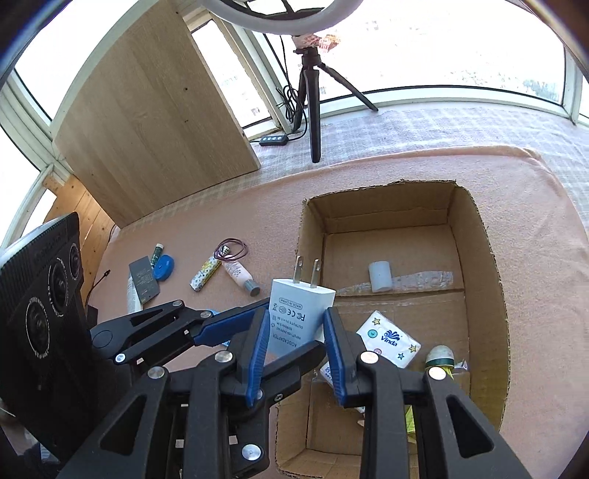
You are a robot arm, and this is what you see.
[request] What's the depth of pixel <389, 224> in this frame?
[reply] about 24.0 cm
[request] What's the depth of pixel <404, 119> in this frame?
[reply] about 33.8 cm
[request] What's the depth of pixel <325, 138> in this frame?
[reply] about 38.4 cm
